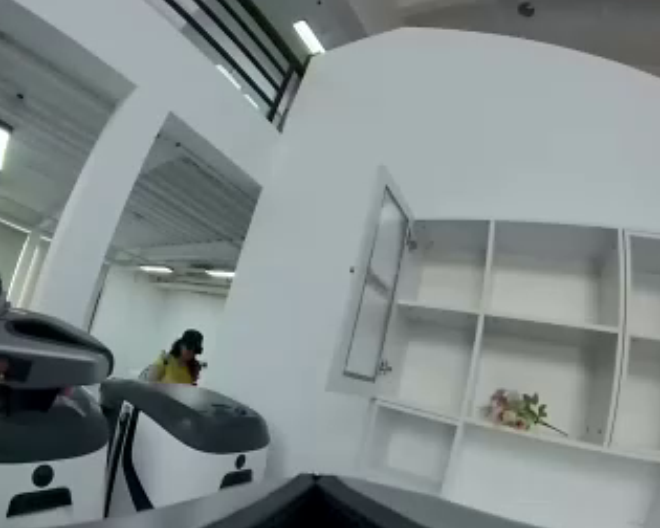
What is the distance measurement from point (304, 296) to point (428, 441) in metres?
0.853

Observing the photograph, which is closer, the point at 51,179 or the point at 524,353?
the point at 524,353

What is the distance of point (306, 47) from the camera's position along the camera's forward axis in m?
3.718

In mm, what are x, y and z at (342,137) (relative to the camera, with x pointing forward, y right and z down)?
(1820, 74, -733)

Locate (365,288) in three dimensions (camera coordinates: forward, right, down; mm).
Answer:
(835, 94, 62)

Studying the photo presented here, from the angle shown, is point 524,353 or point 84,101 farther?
point 84,101

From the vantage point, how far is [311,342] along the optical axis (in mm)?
1398

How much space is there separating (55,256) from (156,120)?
794 mm

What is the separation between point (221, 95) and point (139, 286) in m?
5.268

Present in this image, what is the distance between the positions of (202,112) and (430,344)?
163.0 centimetres

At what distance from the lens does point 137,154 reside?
1343 mm

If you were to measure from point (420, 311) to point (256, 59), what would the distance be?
7.216 feet

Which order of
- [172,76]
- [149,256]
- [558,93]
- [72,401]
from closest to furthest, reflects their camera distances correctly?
[72,401] < [558,93] < [172,76] < [149,256]

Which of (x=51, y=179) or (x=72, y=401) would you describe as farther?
(x=51, y=179)

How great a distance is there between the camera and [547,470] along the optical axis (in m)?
0.767

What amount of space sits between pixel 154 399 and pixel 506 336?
1230mm

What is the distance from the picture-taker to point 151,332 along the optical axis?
542.0 cm

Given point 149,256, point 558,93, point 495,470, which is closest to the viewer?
point 495,470

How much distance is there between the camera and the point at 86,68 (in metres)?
1.186

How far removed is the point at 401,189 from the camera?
58.01 inches

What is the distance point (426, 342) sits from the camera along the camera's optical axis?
113.7 centimetres

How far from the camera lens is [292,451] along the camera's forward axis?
4.003ft

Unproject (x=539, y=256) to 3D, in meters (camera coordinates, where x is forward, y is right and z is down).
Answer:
(1.063, 0.766, -0.051)
